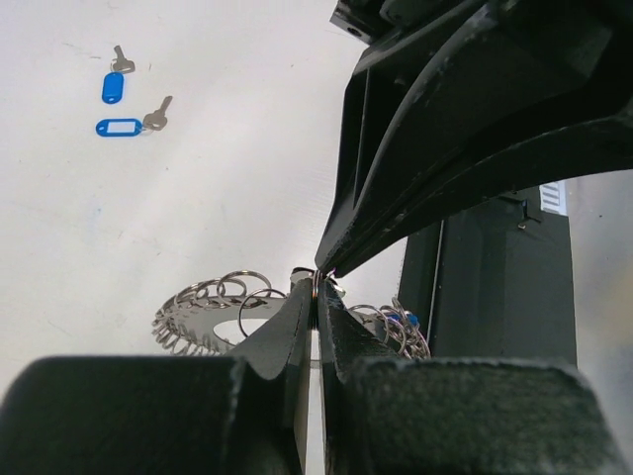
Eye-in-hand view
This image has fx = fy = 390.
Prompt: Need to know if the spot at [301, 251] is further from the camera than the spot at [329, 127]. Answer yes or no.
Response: no

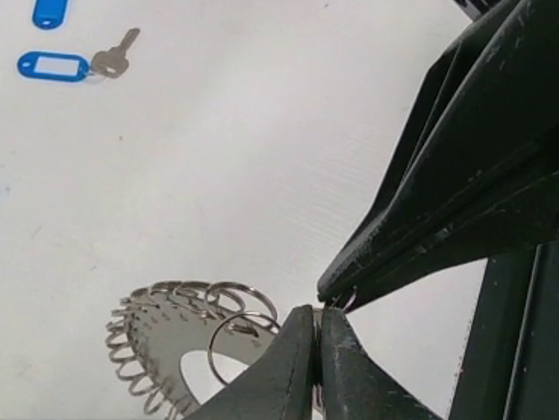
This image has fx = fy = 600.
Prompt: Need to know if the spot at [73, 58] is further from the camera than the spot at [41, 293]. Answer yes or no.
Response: yes

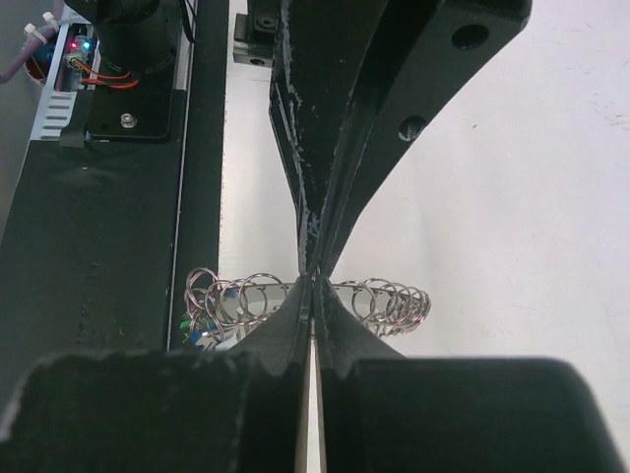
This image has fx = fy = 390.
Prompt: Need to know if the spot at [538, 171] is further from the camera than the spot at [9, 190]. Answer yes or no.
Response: yes

